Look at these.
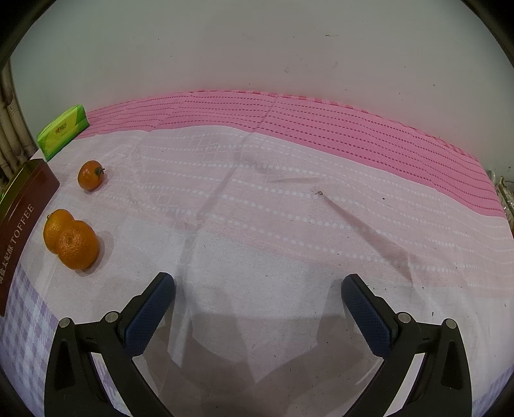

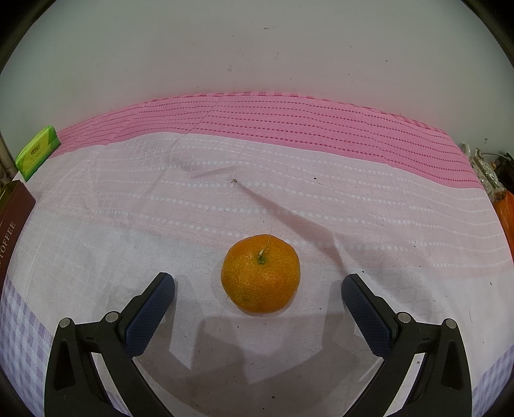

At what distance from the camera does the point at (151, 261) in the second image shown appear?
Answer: Looks like 11.6cm.
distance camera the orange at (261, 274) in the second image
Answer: Its depth is about 9.0cm.
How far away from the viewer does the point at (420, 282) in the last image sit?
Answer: Roughly 10.4cm from the viewpoint.
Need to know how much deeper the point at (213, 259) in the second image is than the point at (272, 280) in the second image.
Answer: Close to 2.9cm.
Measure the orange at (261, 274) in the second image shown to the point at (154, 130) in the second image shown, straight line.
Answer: Roughly 24.0cm in a straight line.
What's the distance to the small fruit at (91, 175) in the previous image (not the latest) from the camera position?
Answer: Close to 15.0cm.
